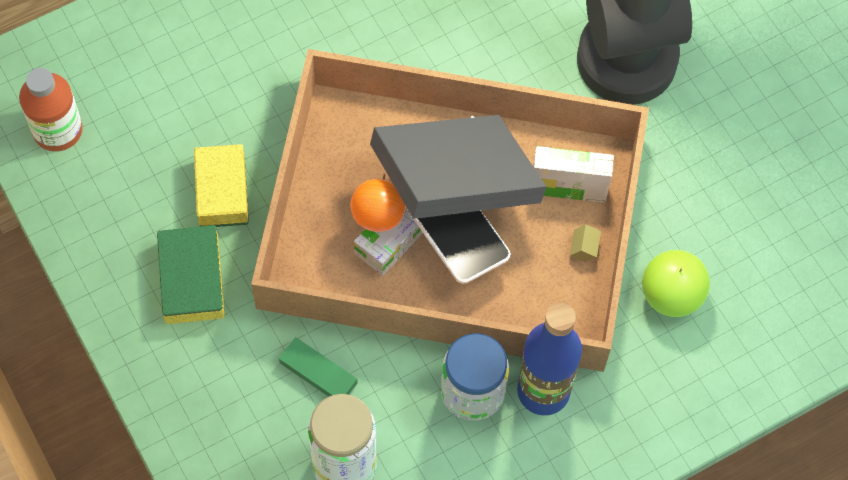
The z-distance from the camera to the bottle @ x=50, y=110 is 2.14 m.
In the real scene, the sponge @ x=221, y=185 and the box @ x=457, y=166 are separated by 0.28 m, point to point.
From the viewpoint of this photo, the sponge @ x=221, y=185 is 2.17 m away.
From the look of it, pixel x=567, y=263 is 2.18 m from the camera.
The distance from the camera to the box @ x=457, y=166 is 2.10 m.
